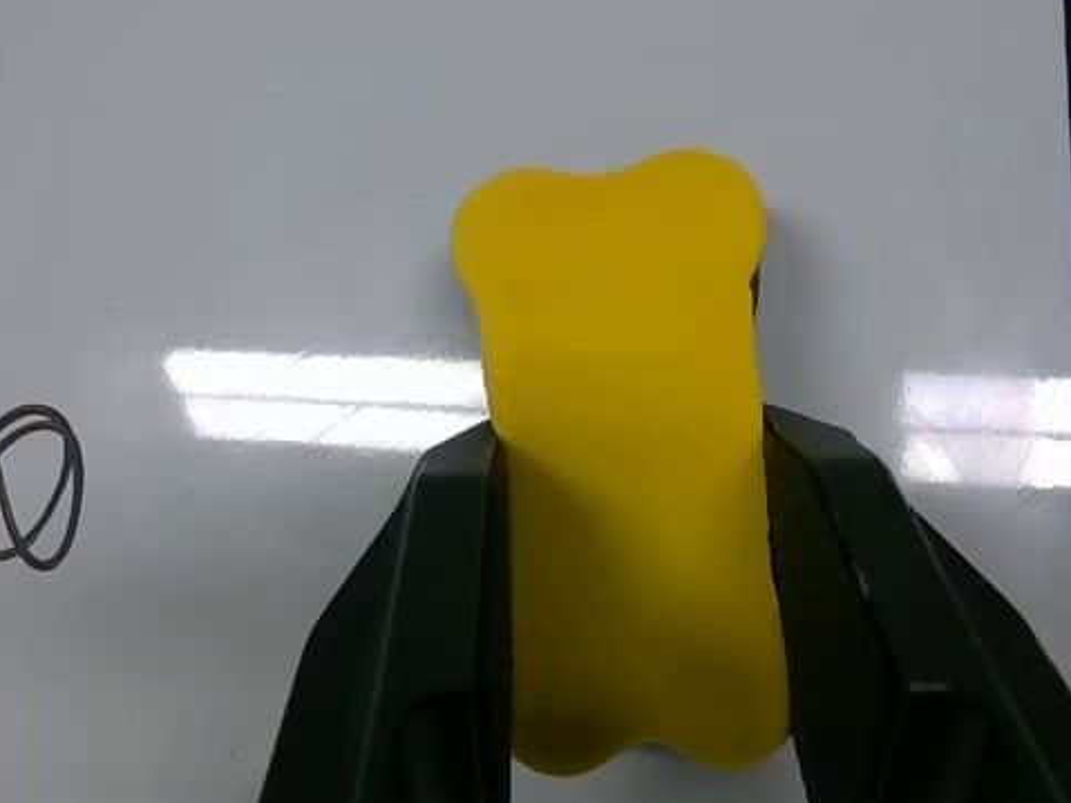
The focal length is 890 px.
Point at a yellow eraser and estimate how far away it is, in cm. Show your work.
Pixel: (620, 482)
Opposite edges: (606, 172), (633, 748)
Apparent size = √((633 - 606)² + (748 - 172)²) = 577 px
Real size ≈ 6.2 cm
Depth = focal length · real size / apparent size = 890 · 6.2 / 577 = 9.6 cm
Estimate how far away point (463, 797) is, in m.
0.07
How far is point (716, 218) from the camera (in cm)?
9.9
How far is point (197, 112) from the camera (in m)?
0.14
